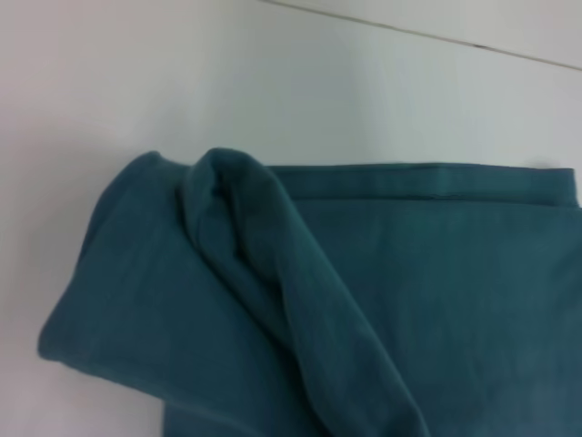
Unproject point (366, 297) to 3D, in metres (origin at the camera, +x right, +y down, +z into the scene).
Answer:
(0.050, 0.046, 0.342)

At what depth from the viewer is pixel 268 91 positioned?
14.06 inches

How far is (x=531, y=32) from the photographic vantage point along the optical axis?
52.7cm

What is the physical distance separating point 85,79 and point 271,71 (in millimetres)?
118

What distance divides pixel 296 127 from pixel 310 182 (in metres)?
0.039

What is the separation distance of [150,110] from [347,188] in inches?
5.26

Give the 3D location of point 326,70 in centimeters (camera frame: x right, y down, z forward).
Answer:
(2.9, -10.6, 38.6)

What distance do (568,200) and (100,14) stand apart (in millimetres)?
384

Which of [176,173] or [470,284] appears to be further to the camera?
[470,284]

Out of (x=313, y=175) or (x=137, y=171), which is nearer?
(x=137, y=171)

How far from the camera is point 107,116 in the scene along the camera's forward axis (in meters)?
0.300

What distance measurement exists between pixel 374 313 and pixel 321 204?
0.075 metres

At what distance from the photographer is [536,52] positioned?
0.523 m

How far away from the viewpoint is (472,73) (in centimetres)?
46.7

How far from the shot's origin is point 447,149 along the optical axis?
0.426 meters

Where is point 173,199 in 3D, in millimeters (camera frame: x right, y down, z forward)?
(-61, -12, 300)

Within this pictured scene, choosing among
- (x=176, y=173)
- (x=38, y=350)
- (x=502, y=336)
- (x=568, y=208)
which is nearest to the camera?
(x=38, y=350)

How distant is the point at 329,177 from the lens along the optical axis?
358 mm

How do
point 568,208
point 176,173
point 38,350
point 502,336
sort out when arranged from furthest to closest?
point 568,208 > point 502,336 > point 176,173 > point 38,350

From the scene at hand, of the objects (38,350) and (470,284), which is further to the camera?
(470,284)

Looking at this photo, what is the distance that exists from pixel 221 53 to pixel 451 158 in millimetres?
192

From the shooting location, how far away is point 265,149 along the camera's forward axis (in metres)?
0.343

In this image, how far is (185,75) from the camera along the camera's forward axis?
33.0 centimetres
